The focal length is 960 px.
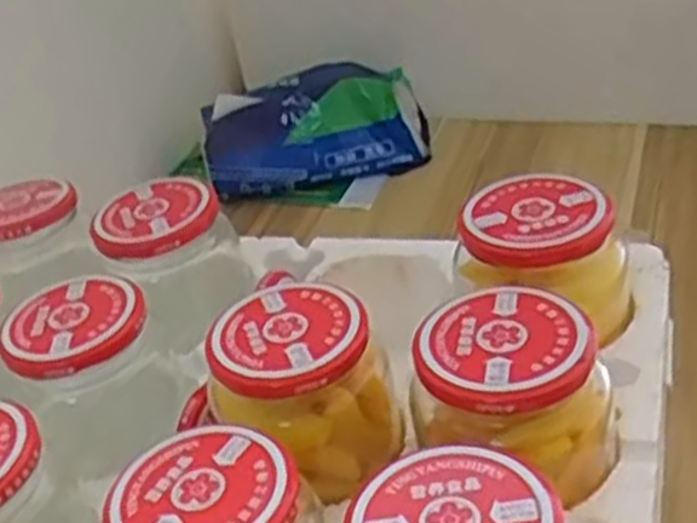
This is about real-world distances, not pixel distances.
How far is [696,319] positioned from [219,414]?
317 millimetres

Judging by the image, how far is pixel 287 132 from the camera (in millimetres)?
775

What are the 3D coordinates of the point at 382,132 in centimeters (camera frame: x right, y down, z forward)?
(2.8, -10.4, 77.7)

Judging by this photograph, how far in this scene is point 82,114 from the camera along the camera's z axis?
740 mm

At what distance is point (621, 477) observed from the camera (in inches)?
15.49

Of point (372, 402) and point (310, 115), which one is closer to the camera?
point (372, 402)

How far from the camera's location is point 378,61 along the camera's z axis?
954 mm

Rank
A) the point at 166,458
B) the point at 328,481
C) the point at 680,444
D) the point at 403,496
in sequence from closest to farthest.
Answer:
1. the point at 403,496
2. the point at 166,458
3. the point at 328,481
4. the point at 680,444

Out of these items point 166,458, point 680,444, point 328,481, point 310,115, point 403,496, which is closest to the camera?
point 403,496

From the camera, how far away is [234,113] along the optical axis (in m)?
0.781

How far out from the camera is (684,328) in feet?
1.938

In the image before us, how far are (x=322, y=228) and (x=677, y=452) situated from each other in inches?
13.35

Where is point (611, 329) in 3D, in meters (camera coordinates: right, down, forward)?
(0.129, 0.033, 0.478)

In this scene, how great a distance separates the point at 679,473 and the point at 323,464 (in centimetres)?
19.5

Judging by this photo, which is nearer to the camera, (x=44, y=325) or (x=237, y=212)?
(x=44, y=325)

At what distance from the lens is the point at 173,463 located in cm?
36.2

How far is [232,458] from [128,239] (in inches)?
7.52

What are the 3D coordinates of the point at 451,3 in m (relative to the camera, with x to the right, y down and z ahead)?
(0.091, -0.227, 0.853)

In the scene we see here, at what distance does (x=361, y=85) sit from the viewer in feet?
2.500

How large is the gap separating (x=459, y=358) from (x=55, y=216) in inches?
11.27

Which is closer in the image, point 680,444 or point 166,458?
point 166,458

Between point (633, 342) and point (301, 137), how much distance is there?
15.15 inches

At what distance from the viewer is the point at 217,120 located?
77.8 centimetres
